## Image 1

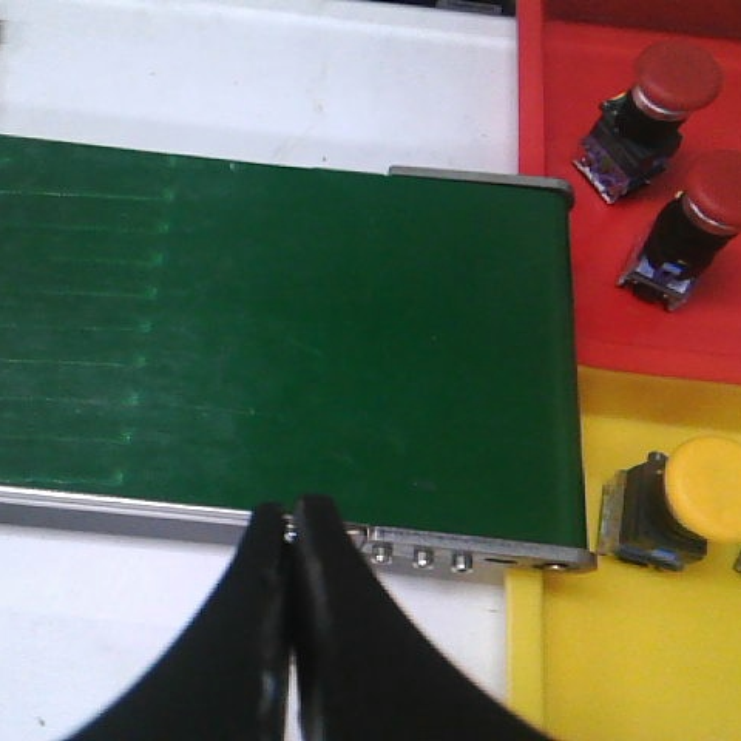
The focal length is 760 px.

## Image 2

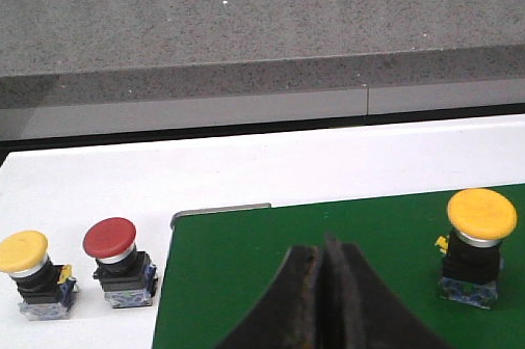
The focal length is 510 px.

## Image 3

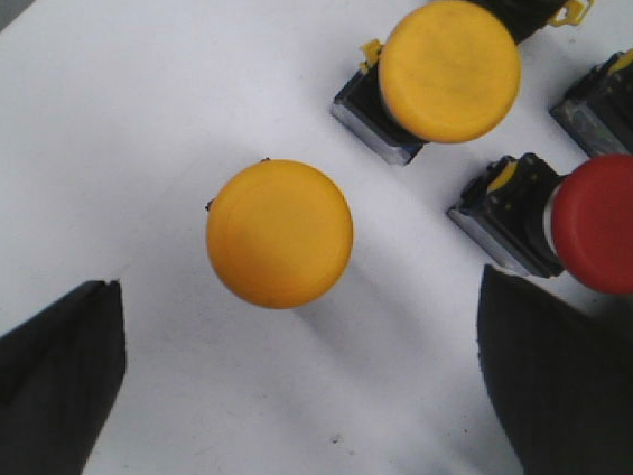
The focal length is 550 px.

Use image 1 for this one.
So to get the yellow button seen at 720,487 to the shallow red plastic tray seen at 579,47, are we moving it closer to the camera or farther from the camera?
farther

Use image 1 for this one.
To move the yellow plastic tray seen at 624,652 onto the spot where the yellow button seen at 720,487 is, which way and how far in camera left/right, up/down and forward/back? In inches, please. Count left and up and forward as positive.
[-0.5, 3.0, -1.9]

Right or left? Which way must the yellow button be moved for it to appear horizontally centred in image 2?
left

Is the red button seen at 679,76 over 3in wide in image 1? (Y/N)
N.

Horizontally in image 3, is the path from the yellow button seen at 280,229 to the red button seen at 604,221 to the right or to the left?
right

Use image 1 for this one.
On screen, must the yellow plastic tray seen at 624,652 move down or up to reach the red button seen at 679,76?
up

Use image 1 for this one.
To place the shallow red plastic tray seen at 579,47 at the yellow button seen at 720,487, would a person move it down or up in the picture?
down

